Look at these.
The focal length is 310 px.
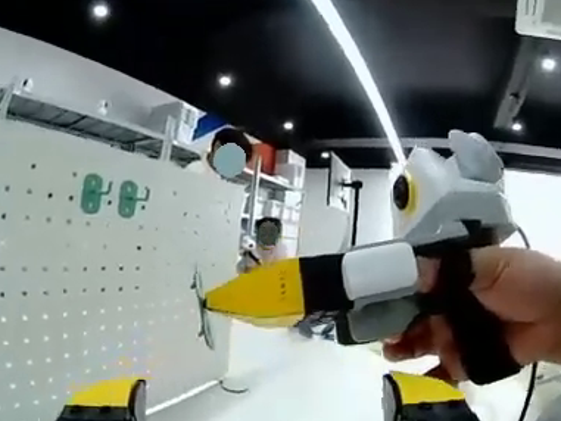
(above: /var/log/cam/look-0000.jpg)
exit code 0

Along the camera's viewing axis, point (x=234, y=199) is 54 centimeters out.
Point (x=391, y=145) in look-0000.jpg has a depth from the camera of 458 centimeters.
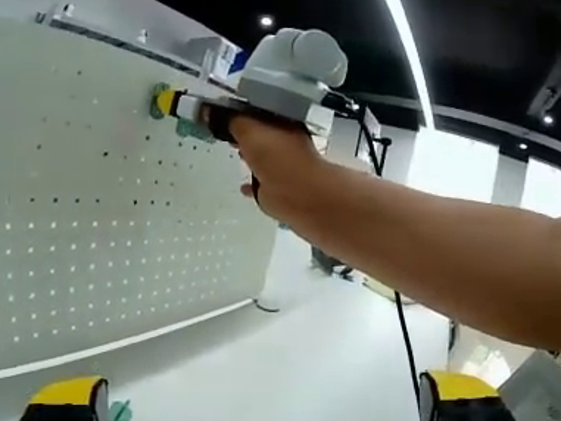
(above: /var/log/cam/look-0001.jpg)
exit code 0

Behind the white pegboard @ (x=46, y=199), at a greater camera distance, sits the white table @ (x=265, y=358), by 19 centimeters.
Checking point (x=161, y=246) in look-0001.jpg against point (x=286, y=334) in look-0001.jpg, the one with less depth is point (x=161, y=246) in look-0001.jpg.
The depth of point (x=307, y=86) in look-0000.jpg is 372 centimeters.
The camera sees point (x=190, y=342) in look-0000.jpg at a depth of 45 centimeters.
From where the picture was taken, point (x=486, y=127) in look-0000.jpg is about 388 centimeters away.
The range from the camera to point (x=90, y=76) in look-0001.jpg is 25 centimeters.
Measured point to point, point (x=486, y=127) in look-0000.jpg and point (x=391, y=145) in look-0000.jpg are 159 centimeters apart.
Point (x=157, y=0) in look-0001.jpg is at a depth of 251 centimeters.
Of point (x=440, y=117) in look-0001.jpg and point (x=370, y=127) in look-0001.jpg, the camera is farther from point (x=440, y=117) in look-0001.jpg.
